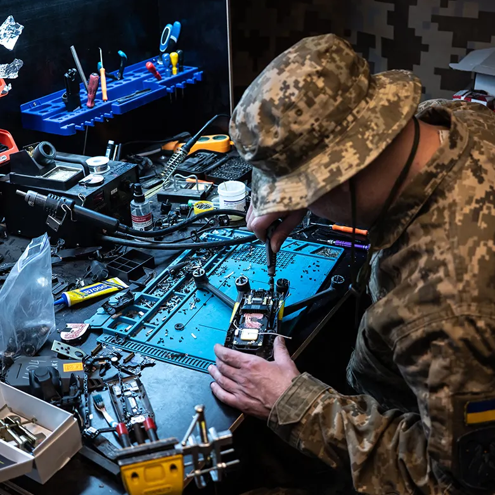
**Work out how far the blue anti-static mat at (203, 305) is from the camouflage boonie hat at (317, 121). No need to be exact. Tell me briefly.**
0.5 meters

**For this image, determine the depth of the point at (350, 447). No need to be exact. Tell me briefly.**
Close to 1.2 meters.

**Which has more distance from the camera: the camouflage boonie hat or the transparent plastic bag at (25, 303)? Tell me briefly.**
I'd go with the transparent plastic bag.

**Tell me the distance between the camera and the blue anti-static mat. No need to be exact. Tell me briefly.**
1.6 meters, roughly.

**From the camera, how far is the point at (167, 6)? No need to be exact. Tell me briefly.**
The depth is 2.2 meters.

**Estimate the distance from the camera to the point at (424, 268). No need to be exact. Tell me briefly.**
Maybe 1.2 meters.

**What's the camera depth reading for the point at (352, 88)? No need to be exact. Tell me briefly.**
About 1.2 meters from the camera.

